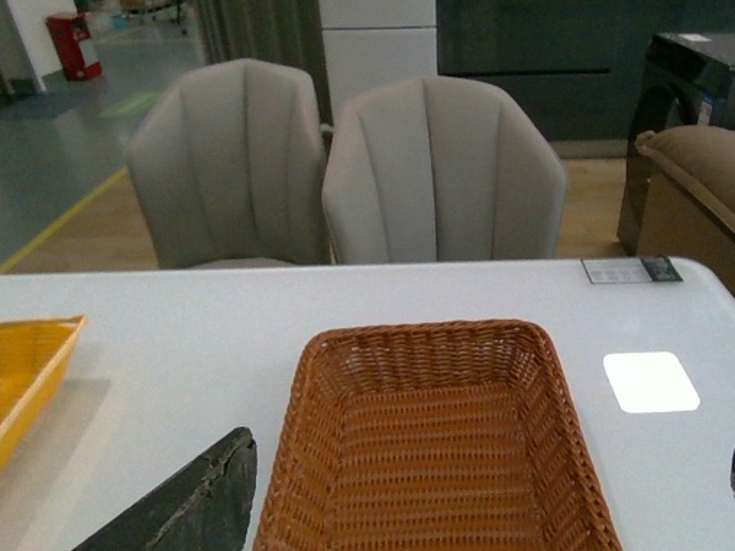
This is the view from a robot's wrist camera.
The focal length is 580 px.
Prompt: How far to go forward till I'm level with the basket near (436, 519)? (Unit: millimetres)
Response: 244

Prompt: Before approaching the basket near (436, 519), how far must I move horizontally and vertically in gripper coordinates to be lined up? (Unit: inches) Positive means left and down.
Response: [0.7, 12.0]

